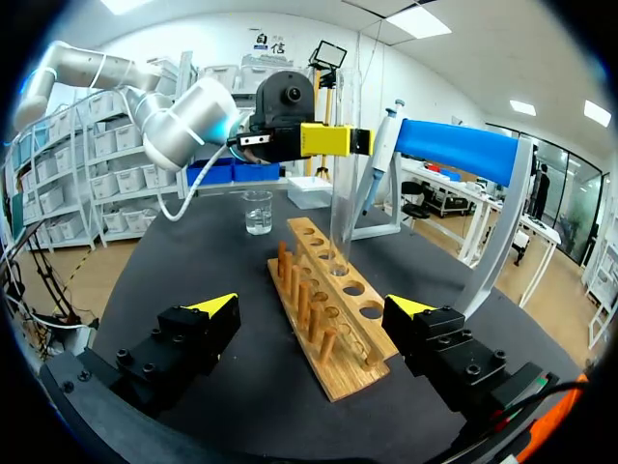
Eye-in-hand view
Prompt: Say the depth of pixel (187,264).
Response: 31.6 cm

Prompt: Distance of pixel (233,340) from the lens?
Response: 20.1 cm

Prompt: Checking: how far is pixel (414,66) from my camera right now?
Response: 230.3 cm

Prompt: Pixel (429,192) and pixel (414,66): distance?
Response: 220.8 cm

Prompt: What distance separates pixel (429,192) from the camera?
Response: 274.3 cm

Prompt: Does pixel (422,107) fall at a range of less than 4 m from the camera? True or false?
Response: True

